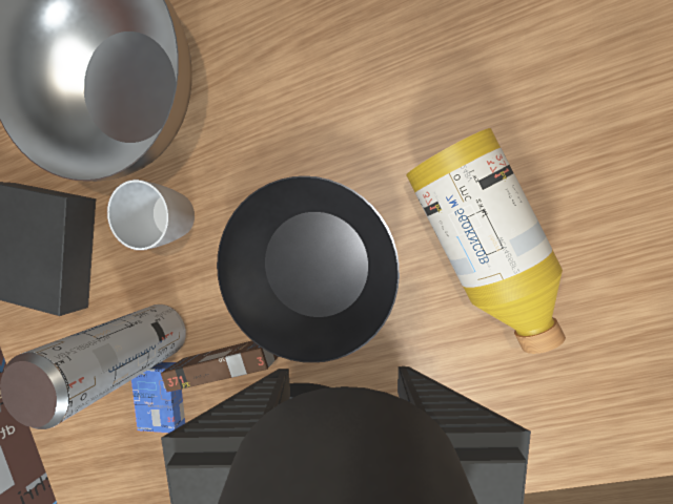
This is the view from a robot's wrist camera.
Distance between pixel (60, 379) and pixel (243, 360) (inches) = 4.9
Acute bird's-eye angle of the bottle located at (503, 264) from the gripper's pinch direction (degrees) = 64
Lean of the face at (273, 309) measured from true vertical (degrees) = 43
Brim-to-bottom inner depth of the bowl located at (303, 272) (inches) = 1.4
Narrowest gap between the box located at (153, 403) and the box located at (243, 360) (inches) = 0.3
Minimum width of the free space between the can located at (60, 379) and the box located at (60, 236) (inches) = 2.5
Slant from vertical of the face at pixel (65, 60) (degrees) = 54
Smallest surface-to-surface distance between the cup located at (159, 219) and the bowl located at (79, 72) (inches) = 0.2
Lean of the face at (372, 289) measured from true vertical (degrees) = 42
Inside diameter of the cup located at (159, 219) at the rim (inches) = 2.2
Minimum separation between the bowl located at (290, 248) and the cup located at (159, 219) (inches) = 1.8
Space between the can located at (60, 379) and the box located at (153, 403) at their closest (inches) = 0.3
